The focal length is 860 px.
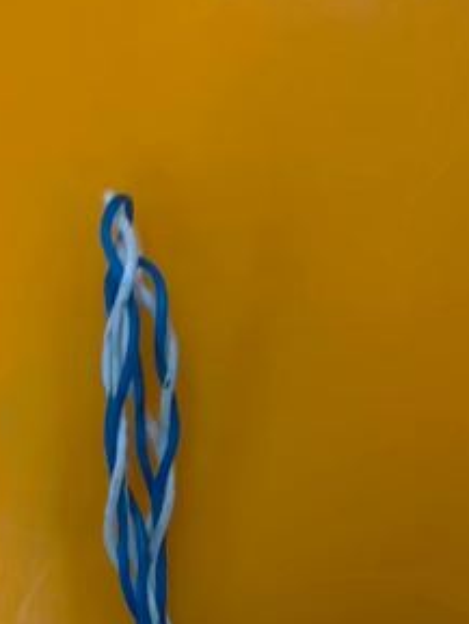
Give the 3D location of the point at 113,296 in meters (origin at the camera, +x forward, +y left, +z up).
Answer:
(0.095, 0.013, 0.001)

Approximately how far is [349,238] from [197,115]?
0.020 m

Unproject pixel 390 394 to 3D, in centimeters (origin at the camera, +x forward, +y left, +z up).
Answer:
(9.1, -1.7, -0.9)

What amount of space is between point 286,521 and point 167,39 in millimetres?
53

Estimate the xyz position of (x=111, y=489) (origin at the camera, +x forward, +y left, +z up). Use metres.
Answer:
(0.096, 0.014, -0.020)

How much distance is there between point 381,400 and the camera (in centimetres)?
9.1

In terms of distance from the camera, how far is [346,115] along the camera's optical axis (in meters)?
0.090

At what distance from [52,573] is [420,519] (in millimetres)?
44

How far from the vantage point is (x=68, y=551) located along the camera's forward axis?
0.325 ft

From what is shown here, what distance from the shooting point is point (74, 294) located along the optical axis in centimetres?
9.6

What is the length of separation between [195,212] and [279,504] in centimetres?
3.3

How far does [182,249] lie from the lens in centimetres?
9.4

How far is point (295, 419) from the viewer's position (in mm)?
93

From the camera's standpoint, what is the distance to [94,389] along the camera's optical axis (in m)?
0.097

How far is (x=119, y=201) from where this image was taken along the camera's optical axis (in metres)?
0.094

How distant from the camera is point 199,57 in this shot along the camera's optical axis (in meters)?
0.092

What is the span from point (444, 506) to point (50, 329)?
0.157 ft
